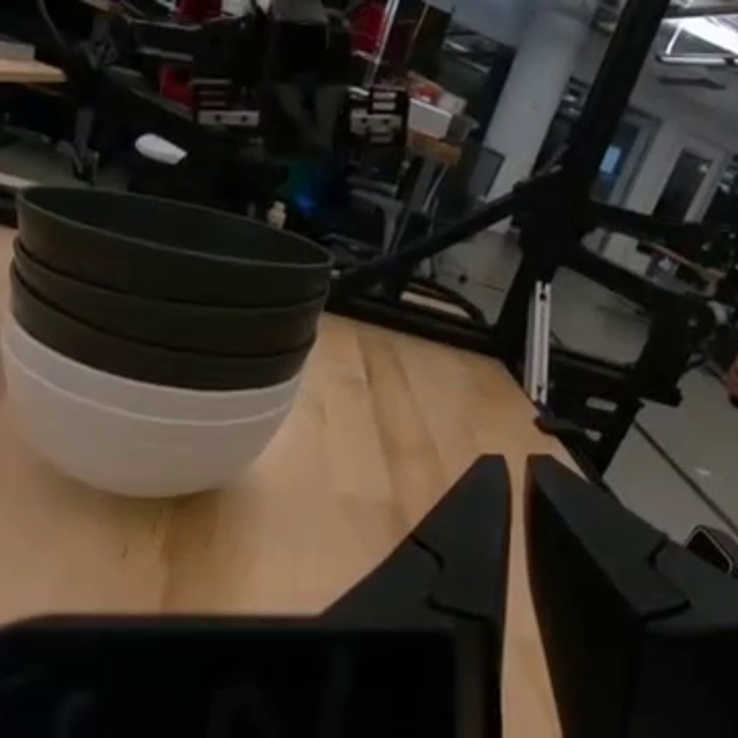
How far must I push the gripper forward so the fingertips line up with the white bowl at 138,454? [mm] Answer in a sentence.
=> The approach-axis offset between the TCP and the white bowl at 138,454 is 177 mm.
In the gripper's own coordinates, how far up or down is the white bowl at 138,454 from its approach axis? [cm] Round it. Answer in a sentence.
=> The gripper's vertical error to the white bowl at 138,454, expressed in its own frame, is 8 cm down.
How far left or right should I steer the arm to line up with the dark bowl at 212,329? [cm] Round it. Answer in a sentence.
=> The sideways correction needed to align the end effector with the dark bowl at 212,329 is 12 cm to the left.
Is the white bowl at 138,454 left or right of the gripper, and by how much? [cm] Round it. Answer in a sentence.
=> Measured left/right from the fingertips, the white bowl at 138,454 sits 16 cm to the left.
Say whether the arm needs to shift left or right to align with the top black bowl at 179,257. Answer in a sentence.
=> With respect to the fingers, the top black bowl at 179,257 is located on the left.
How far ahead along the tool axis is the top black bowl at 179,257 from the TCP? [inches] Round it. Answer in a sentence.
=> Only counting the approach direction, the top black bowl at 179,257 is forward of the fingertip plane by 7 in.
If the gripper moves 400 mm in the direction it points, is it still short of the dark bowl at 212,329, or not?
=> no
